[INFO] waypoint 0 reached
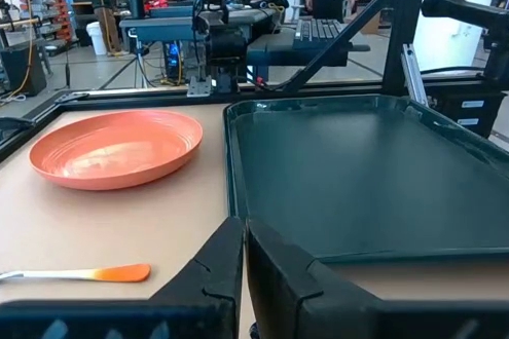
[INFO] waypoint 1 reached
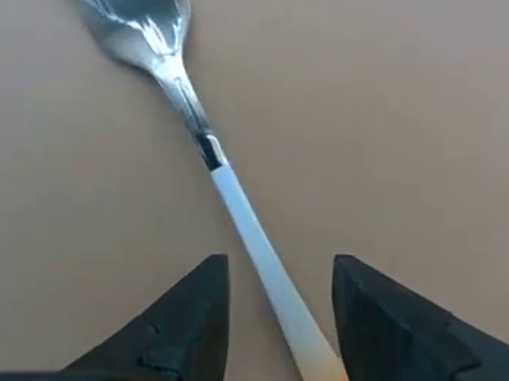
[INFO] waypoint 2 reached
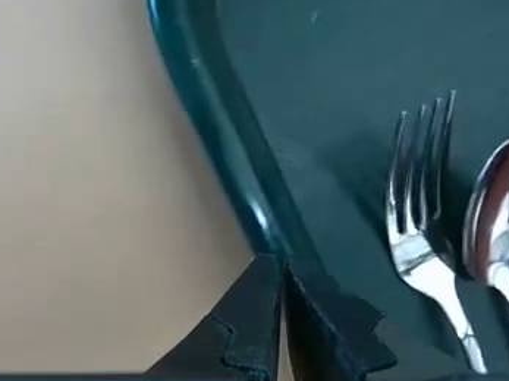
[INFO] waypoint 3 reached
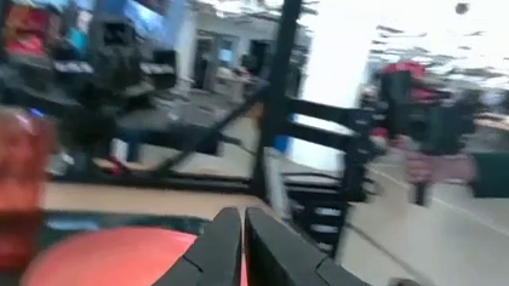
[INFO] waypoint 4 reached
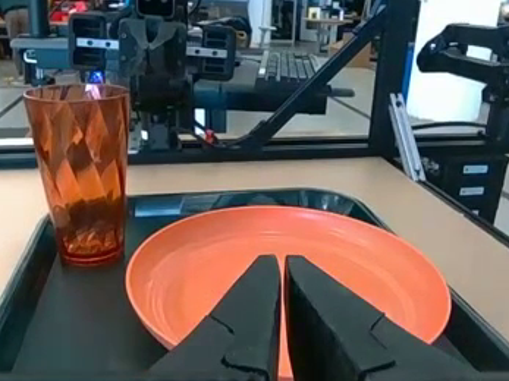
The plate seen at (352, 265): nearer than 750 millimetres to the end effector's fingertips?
yes
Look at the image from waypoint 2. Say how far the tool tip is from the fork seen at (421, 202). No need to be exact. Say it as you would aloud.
seventy-seven millimetres
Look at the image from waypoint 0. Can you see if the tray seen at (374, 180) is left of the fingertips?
no
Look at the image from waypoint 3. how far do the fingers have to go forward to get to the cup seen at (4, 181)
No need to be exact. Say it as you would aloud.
two hundred sixty-seven millimetres
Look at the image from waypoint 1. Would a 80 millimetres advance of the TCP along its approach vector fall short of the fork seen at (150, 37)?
no
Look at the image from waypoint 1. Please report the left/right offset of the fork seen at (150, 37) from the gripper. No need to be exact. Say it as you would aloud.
left by thirty-five millimetres
